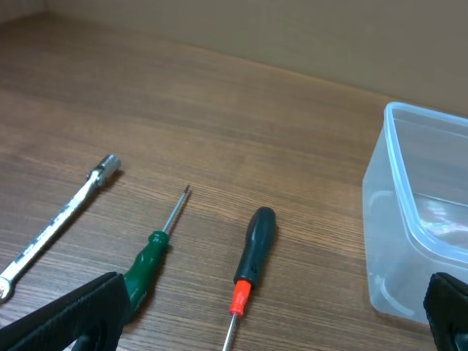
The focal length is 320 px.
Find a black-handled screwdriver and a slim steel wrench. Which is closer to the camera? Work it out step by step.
Black-handled screwdriver: at (262, 225), depth ≈ 26.9 cm
Slim steel wrench: at (0, 283), depth ≈ 20.5 cm
Comparison: 20.5 < 26.9
Closer: slim steel wrench
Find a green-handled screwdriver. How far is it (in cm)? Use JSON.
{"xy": [140, 274], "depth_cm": 22.0}
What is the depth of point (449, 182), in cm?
36.1
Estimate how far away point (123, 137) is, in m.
0.35
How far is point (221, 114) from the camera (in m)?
0.42
